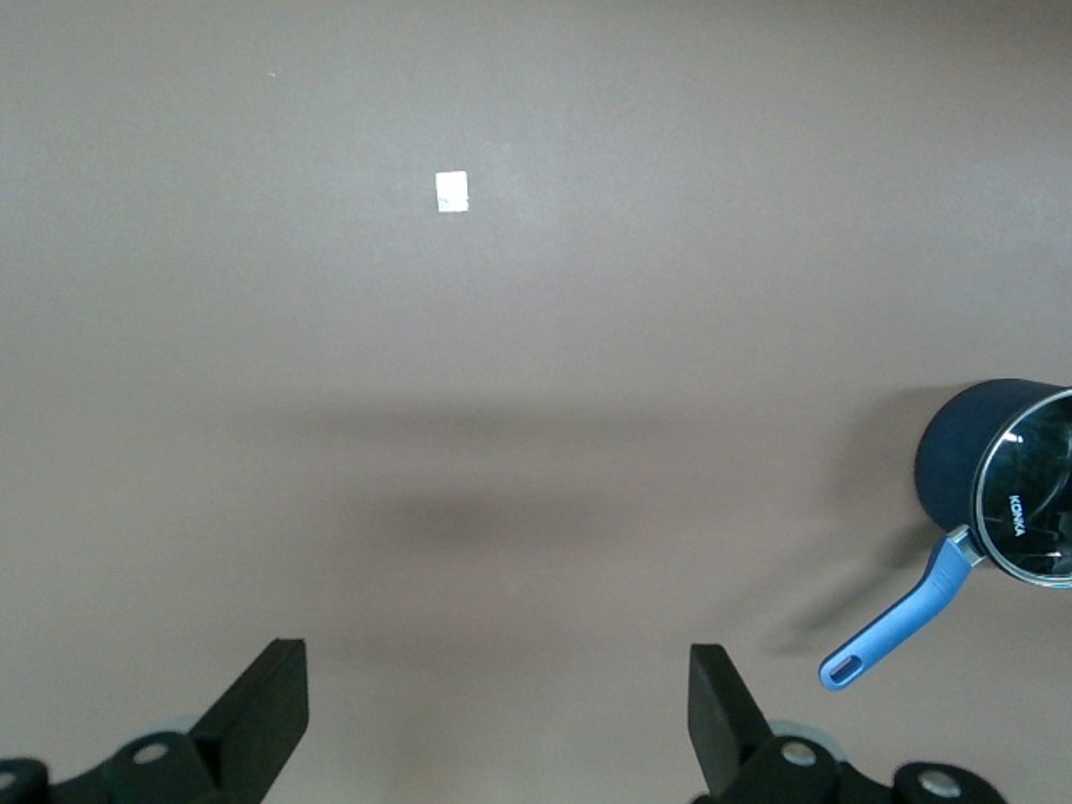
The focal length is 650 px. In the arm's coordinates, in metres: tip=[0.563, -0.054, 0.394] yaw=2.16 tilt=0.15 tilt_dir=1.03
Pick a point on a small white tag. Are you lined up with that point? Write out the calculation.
Small white tag: at (453, 185)
Where the gripper would land: (498, 378)
Gap right in the image ~ -0.031 m
Gap up in the image ~ 0.159 m
Image right, in the arm's axes = (cos(yaw), sin(yaw)) = (cos(2.16), sin(2.16)) = (-0.556, 0.831)
Image up, in the arm's axes = (-sin(yaw), cos(yaw)) = (-0.831, -0.556)
Move = gap right * image right + gap up * image up = -0.031 * (-0.556, 0.831) + 0.159 * (-0.831, -0.556) = (-0.115, -0.114) m
Target = tip + move = (0.563, -0.054) + (-0.115, -0.114) = (0.448, -0.168) m
Length of the move = sqrt((-0.115)**2 + (-0.114)**2) = 0.162 m
Lined up (within 0.02 m)? 0.162 >= 0.02, so no
